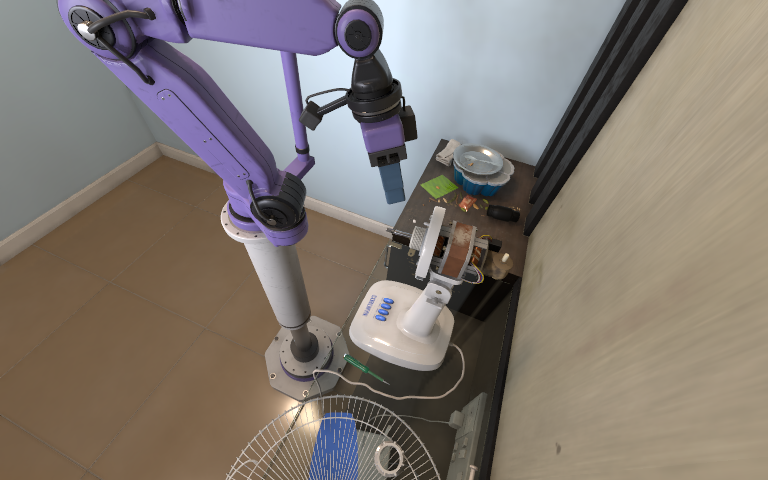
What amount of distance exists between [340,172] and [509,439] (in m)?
1.437

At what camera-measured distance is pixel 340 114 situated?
1.471 metres

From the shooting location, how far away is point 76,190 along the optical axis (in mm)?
1876

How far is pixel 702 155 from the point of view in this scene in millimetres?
369

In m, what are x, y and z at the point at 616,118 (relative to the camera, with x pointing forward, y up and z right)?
(0.670, 0.255, 0.488)

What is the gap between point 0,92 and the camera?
1.458 metres

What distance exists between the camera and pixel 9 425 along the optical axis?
1242 millimetres

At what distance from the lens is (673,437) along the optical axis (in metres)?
0.275

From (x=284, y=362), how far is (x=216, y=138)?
1.151 meters

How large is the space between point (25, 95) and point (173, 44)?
744mm

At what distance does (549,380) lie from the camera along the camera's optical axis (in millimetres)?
537

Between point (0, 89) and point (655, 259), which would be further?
point (0, 89)

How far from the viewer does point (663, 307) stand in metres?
0.342

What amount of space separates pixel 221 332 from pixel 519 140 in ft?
5.144

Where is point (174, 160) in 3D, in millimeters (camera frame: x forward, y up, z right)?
(2267, 564, -1486)

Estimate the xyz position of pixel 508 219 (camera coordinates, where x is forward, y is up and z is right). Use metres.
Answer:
(1.053, 0.068, 0.410)

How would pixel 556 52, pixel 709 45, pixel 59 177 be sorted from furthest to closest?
pixel 59 177, pixel 556 52, pixel 709 45

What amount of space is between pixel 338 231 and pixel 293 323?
3.186 ft

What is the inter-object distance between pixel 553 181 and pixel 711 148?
0.566m

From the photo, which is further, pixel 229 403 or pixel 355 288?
pixel 355 288

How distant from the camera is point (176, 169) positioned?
2211mm

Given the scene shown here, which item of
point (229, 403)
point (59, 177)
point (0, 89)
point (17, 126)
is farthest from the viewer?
point (59, 177)

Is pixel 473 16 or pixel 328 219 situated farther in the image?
pixel 328 219
